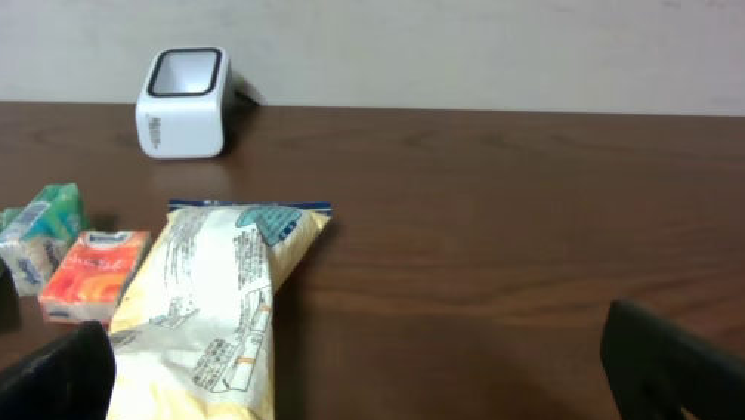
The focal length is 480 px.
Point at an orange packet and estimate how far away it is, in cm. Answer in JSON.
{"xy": [79, 295], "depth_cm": 30.2}
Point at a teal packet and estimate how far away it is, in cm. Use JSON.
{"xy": [36, 240], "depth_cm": 32.3}
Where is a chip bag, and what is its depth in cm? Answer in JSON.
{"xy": [191, 324], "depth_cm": 26.4}
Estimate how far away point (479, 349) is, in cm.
29.3
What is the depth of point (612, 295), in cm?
32.8
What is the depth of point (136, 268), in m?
0.325
